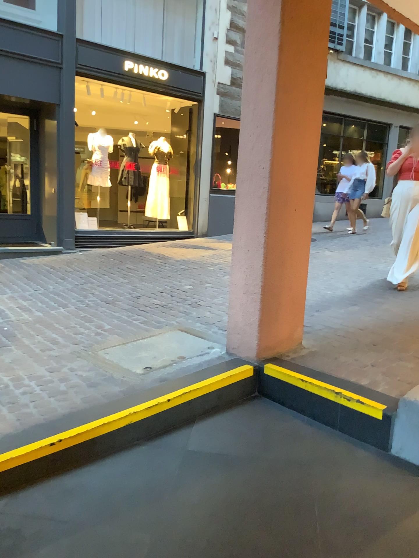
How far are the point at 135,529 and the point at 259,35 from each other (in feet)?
8.62

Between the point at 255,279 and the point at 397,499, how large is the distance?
144 cm

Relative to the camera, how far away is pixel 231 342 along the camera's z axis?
9.94ft

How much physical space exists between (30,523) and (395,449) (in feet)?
5.39

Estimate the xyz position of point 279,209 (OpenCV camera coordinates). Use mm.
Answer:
(438, -395, 2869)

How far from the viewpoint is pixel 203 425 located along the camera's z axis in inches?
98.3

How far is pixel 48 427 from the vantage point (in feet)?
6.84

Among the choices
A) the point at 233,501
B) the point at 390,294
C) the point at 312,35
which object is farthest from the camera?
the point at 390,294

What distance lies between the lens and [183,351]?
10.2 feet

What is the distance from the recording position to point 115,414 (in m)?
2.23

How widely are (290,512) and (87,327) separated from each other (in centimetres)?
227

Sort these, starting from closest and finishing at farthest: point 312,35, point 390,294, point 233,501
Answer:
1. point 233,501
2. point 312,35
3. point 390,294

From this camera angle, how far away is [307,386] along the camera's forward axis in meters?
2.63

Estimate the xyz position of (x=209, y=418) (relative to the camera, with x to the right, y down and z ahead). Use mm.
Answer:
(5, 811, 2572)

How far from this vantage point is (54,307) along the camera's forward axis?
4.18 m

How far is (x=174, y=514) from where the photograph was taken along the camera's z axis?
176cm

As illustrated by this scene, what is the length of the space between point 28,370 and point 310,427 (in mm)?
1675

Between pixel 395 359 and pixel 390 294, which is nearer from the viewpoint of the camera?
pixel 395 359

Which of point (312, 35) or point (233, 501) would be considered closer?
point (233, 501)

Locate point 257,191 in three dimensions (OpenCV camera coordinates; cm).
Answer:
(30, -50, 288)

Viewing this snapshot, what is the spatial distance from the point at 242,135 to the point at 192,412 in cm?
168

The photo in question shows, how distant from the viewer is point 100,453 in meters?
2.13
